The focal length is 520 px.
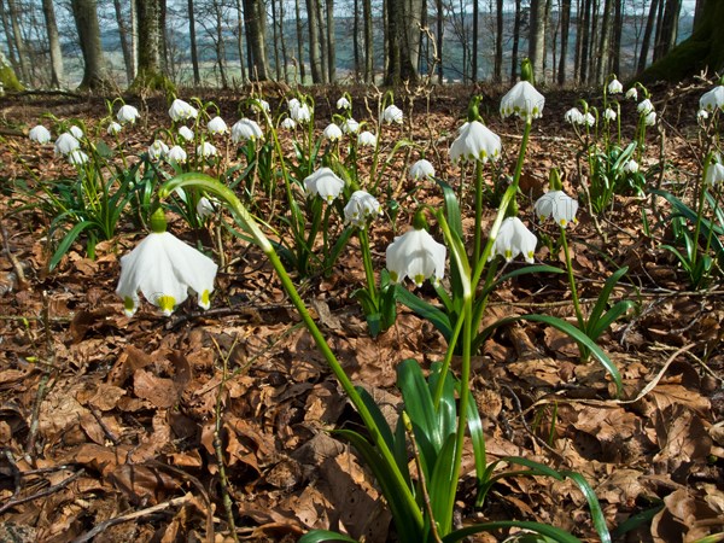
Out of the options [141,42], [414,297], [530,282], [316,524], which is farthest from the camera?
[141,42]

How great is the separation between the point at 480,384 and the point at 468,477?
0.45 metres

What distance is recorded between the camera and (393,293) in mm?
2117

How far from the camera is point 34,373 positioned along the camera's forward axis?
6.72ft

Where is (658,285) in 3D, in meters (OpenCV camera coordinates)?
(1.45, 0.07, 2.55)

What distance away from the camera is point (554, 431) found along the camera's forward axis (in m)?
1.68

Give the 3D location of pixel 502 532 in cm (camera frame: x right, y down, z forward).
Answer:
(36, 67, 133)

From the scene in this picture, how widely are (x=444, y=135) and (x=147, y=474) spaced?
3033 mm

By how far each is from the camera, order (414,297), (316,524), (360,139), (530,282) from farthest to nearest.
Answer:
(360,139) → (530,282) → (414,297) → (316,524)

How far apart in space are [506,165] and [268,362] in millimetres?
3265

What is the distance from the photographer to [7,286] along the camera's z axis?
8.89ft

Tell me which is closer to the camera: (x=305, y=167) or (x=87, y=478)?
(x=87, y=478)

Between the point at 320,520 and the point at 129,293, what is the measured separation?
83 cm

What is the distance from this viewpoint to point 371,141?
3.61 metres

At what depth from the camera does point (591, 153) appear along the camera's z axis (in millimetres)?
3979

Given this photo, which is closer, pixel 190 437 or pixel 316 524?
pixel 316 524

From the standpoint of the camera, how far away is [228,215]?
11.7 feet

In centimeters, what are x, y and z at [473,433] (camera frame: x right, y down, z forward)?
(29, 42, 136)

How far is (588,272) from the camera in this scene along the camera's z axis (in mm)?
2697

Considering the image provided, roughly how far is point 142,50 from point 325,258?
9.00m

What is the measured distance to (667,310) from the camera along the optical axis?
235 cm

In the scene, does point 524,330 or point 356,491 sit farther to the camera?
point 524,330

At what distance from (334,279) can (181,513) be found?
1.50 metres
